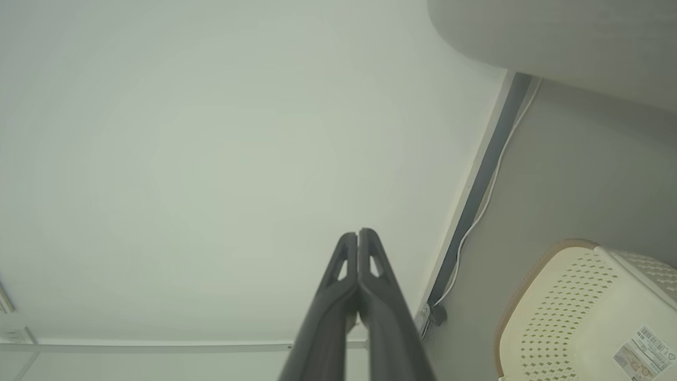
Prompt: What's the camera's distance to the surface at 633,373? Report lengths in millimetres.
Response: 393 millimetres.

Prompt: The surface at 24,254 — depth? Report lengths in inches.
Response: 30.5 inches.

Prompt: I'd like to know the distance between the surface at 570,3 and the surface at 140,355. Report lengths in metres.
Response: 1.272 metres.

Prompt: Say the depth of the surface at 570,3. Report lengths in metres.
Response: 0.192 metres.

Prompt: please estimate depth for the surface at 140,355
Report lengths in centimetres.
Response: 94.5 centimetres.

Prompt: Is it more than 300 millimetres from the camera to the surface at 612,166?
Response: Yes.

